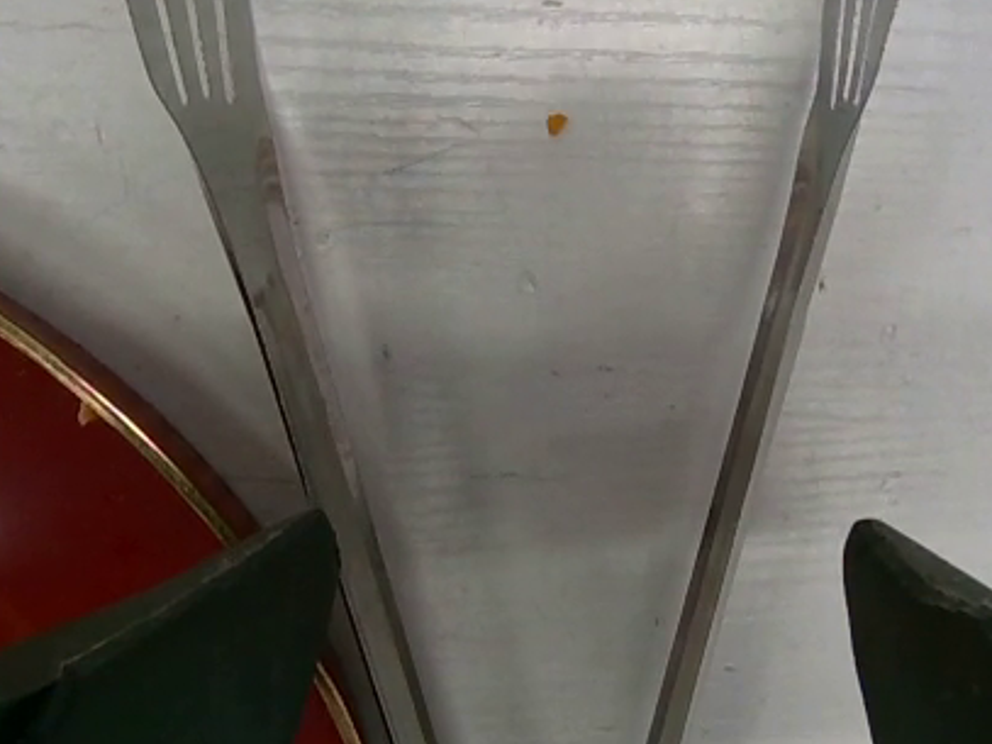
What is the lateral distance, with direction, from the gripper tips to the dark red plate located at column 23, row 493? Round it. left 11 cm
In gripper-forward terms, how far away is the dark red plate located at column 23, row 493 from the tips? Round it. around 2 cm
